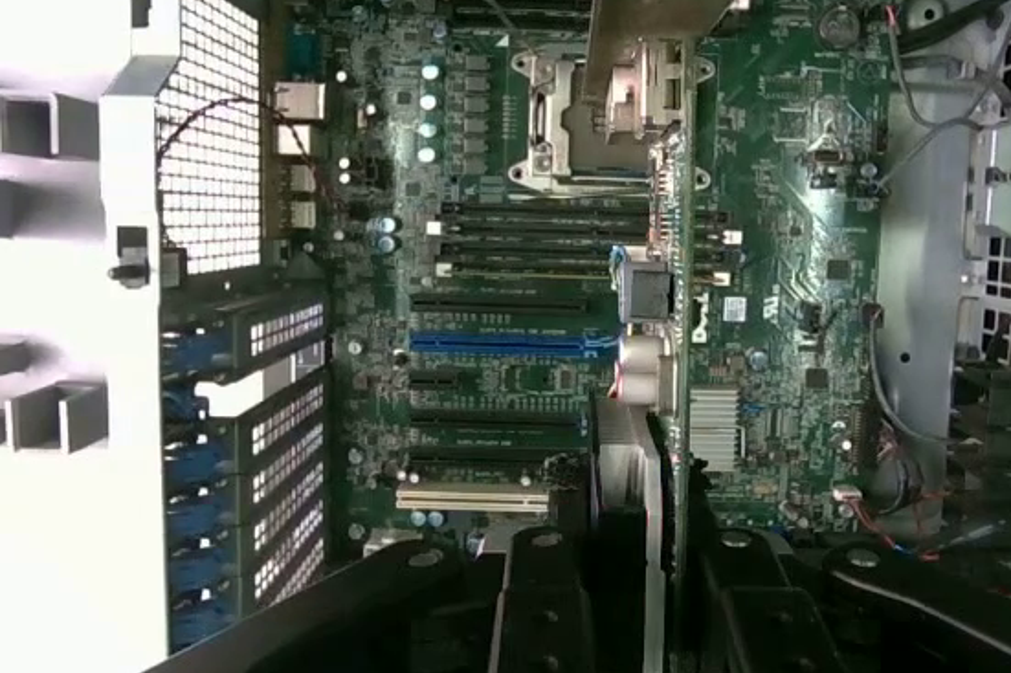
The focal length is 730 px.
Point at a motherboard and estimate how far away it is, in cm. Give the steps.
Position in the image: (536, 255)
Edges: (291, 241), (876, 251)
Size in pixels = √((876 − 291)² + (251 − 241)²) = 585 px
Actual size ≈ 30.3 cm
Distance from the camera = focal length × actual size ÷ size in pixels = 730 × 30.3 ÷ 585 = 37.8 cm
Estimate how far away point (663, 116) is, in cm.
12.4
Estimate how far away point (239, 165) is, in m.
0.314
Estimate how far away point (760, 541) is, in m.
0.111
